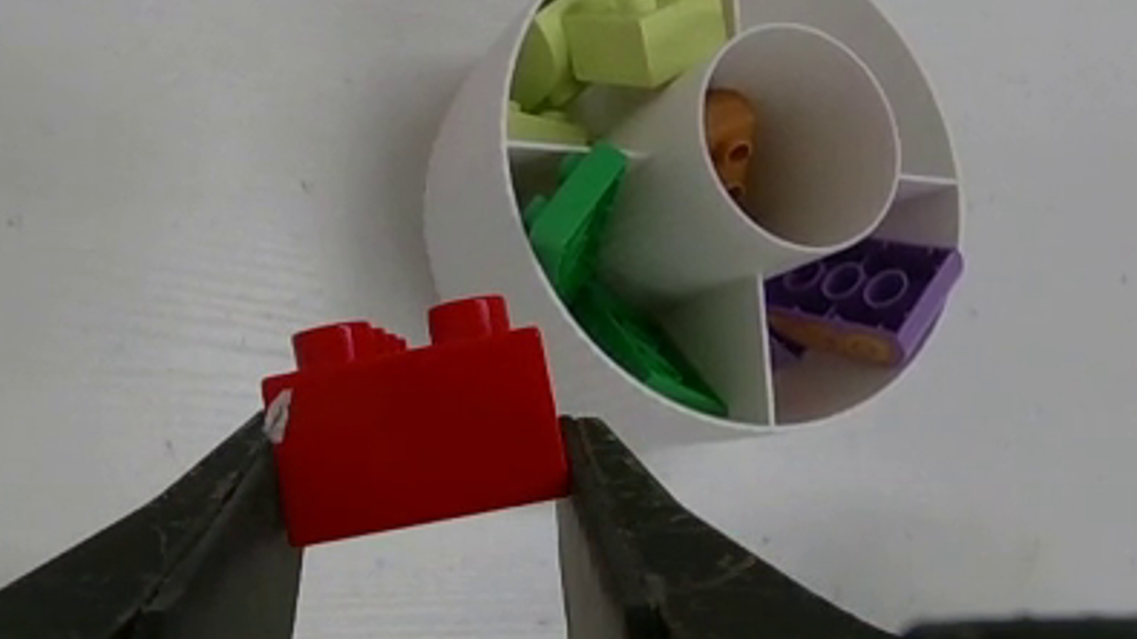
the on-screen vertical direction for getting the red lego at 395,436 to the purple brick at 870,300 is up
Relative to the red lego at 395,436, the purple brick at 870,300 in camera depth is farther.
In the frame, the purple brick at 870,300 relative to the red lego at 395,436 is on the right.
